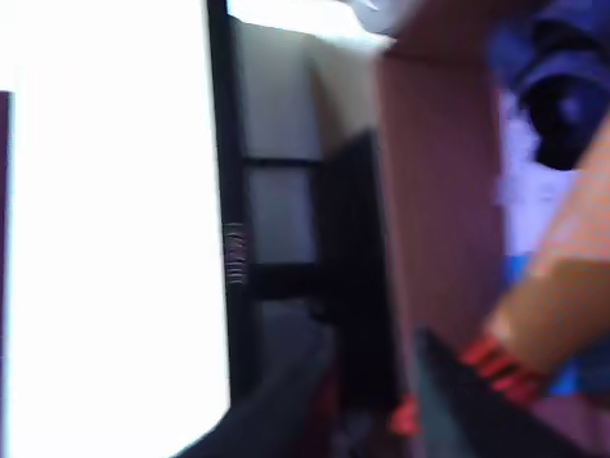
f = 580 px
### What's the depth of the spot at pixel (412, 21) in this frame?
about 0.242 m

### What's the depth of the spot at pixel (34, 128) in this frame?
about 0.285 m

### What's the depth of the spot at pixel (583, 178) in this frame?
about 0.176 m

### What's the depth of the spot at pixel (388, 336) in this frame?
about 0.364 m

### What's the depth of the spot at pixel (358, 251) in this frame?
about 0.399 m

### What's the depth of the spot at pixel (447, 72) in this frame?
about 0.273 m

